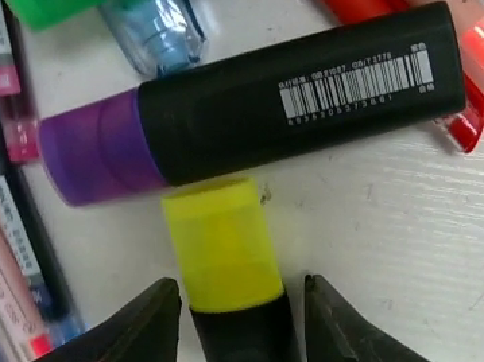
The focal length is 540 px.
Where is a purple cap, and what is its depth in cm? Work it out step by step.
Pixel: (97, 158)
Edge pixels: (83, 106), (114, 198)
Span in the image = sqrt((114 - 83)**2 + (198 - 106)**2) = 97 px
Actual span ~ 2.4 cm
Distance = focal length * actual span / span in the image = 540 * 2.4 / 97 = 13.4 cm
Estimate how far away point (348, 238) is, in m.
0.146
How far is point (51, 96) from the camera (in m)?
0.149
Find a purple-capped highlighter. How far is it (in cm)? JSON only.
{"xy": [355, 81], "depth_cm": 11.5}
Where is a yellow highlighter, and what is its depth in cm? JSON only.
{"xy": [217, 222], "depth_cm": 13.2}
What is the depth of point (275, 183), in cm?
14.6
